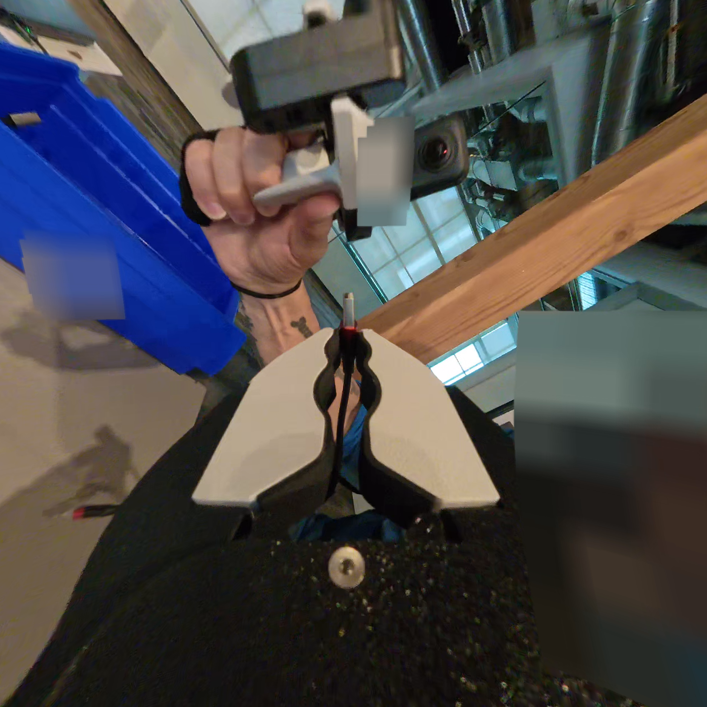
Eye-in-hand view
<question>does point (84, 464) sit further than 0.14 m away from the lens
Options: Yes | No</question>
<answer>Yes</answer>
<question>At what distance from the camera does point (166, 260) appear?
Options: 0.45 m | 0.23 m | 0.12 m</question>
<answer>0.45 m</answer>
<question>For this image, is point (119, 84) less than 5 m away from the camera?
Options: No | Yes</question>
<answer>Yes</answer>
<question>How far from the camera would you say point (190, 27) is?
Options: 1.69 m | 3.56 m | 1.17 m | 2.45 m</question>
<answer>3.56 m</answer>
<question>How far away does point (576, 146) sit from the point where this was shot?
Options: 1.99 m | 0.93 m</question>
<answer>1.99 m</answer>
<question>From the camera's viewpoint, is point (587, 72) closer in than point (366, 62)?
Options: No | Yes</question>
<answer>No</answer>
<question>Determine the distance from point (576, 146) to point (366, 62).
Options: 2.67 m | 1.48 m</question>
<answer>2.67 m</answer>
